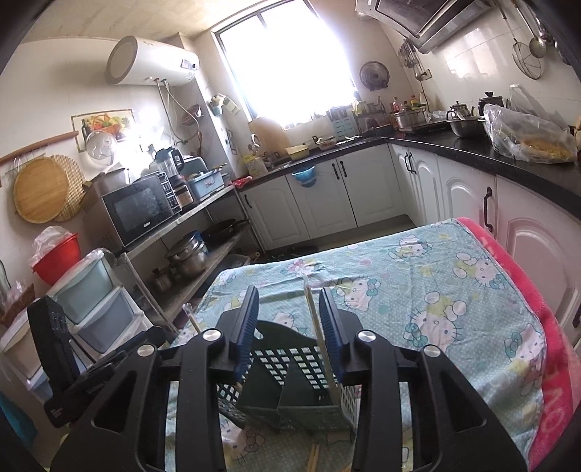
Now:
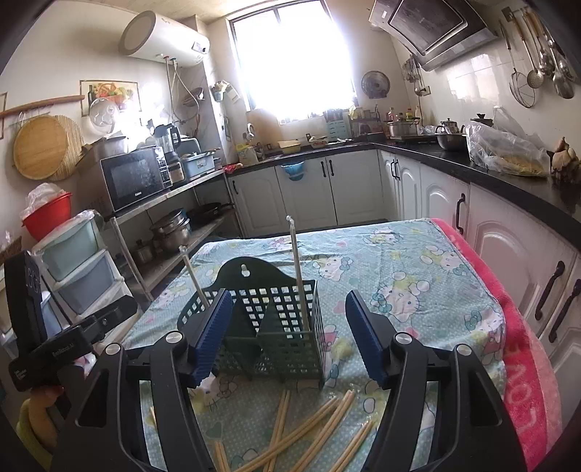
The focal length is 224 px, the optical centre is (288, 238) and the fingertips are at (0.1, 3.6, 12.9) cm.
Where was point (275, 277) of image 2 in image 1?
[293, 338]
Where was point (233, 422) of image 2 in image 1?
out of view
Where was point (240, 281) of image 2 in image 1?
[255, 343]
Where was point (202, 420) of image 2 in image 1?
out of view
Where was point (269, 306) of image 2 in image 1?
[291, 364]
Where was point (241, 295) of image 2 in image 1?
[258, 355]
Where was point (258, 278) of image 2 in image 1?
[273, 340]
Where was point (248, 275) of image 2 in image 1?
[262, 338]
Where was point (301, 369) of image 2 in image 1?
[330, 426]
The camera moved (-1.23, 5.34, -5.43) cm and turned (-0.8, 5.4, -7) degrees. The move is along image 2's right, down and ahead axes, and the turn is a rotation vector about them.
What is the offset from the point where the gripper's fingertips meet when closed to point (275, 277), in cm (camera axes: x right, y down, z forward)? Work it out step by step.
Match in image 1: (293, 338)
Lens distortion: too large to triangulate
Estimated depth: about 27.3 cm
Right of the camera = (x - centre x) * depth / focal length = (275 - 288) * 27.3 / 224 = -1.6 cm
Down from the camera = (y - centre y) * depth / focal length = (277 - 238) * 27.3 / 224 = 4.8 cm
Offset = (right, down, depth) - fingertips = (-1.6, 4.8, 27.3) - (0.1, 3.6, 12.9) = (-1.7, 1.2, 14.4) cm
Between the fingers? no
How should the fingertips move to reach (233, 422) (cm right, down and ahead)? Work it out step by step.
Match in image 1: out of view, so can't triangulate
Estimated depth: about 20.7 cm
Right of the camera: about -7.1 cm
Down from the camera: about 23.5 cm
Offset = (right, down, depth) - fingertips = (-7.1, 23.5, 20.7) - (0.1, 3.6, 12.9) = (-7.2, 19.9, 7.8) cm
Between the fingers? no
